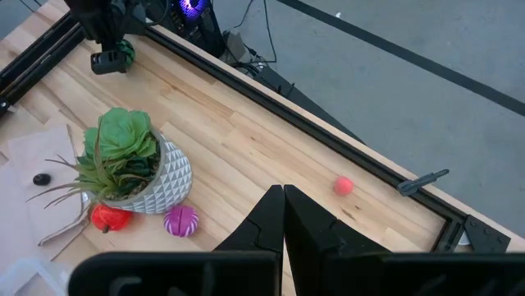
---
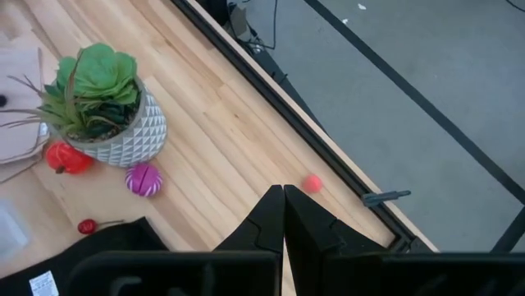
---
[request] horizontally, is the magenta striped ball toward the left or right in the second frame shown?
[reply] left
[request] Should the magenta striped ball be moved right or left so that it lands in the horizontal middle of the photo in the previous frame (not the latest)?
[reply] right
